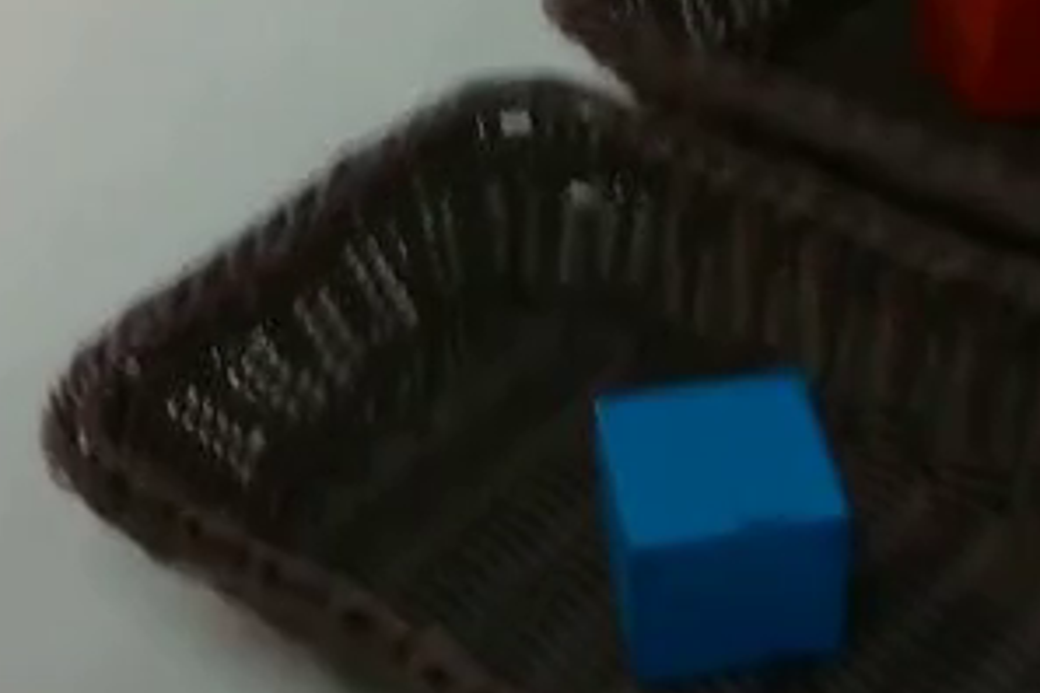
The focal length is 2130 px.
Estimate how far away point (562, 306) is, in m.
0.594
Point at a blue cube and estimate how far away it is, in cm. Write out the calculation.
Pixel: (719, 481)
Opposite edges: (707, 381), (748, 666)
Size in the image = √((748 − 707)² + (666 − 381)²) = 288 px
Actual size ≈ 6.7 cm
Depth = focal length × actual size / size in the image = 2130 × 6.7 / 288 = 49.6 cm
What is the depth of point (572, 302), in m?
0.593
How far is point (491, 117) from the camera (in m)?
0.583
